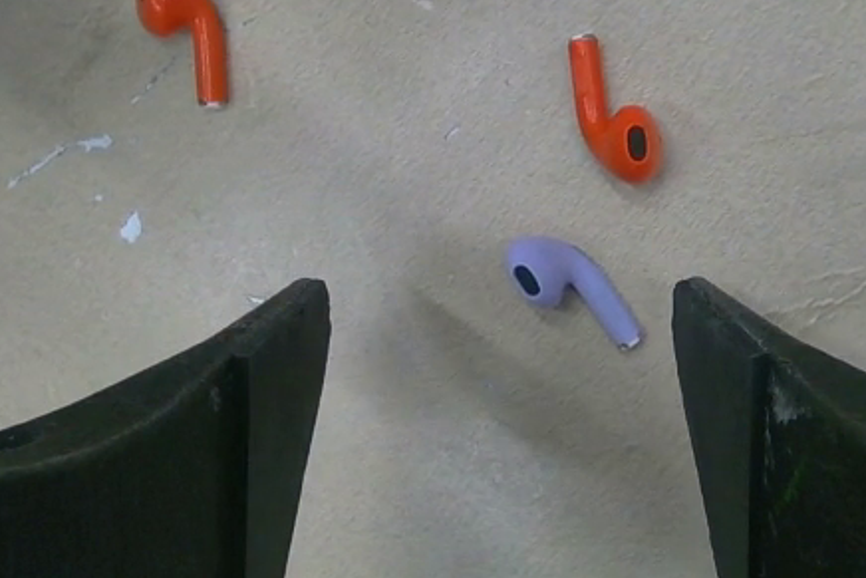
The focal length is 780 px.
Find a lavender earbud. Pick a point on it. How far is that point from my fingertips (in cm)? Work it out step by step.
Where the fingertips would meet: pixel (499, 294), depth ≈ 15.0 cm
Lavender earbud: pixel (543, 265), depth ≈ 16.3 cm
Forward = object depth − fingertip depth = 16.3 − 15.0 = 1.3 cm
Right of the fingertips ≈ 0.9 cm
Down from the fingertips ≈ -0.5 cm
Distance = √(forward² + right² + down²) = √(1.3² + 0.9² + (-0.5)²) = 1.7 cm
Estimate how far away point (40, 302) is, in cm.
19.0
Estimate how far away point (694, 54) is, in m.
0.159
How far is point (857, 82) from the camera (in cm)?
15.4
